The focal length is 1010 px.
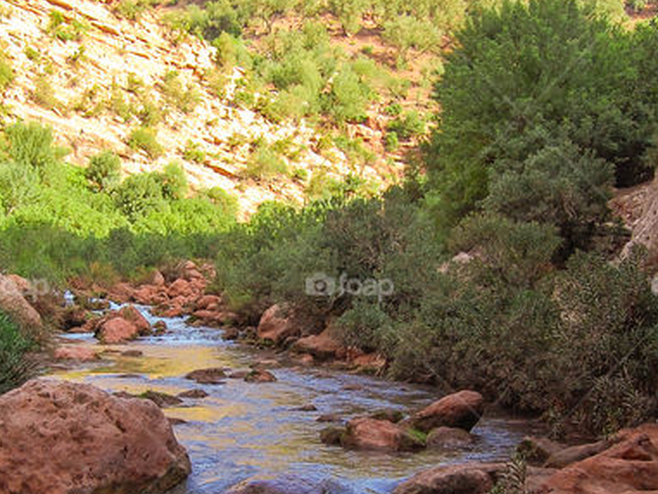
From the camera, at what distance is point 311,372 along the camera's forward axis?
1713cm

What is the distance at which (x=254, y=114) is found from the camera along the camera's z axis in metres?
49.9

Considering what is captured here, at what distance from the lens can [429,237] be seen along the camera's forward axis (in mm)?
20567

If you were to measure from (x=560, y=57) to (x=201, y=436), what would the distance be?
1331cm

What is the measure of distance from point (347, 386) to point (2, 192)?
21.5 m

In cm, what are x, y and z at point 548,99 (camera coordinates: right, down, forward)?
(441, -294, 2062)

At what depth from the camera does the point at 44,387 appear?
9.33m

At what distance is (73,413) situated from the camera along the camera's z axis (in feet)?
30.0

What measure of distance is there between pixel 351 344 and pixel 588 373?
723 cm

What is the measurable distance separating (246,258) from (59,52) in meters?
24.7

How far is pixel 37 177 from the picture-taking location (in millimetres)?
36466

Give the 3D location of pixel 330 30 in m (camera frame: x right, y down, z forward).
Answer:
(0.09, -12.92, 61.64)

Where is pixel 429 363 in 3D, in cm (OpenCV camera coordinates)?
(152, 178, 1526)

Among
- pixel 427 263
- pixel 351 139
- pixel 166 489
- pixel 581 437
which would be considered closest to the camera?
pixel 166 489

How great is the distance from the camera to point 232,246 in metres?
29.4

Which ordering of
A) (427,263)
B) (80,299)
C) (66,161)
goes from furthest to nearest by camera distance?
(66,161), (80,299), (427,263)

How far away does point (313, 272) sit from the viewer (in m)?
20.0

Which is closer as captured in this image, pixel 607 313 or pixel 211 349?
pixel 607 313

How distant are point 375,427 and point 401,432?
299mm

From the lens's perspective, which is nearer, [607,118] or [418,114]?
[607,118]

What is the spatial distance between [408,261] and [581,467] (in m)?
11.0

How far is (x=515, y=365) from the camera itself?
13.3 meters

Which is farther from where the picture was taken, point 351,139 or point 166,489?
point 351,139
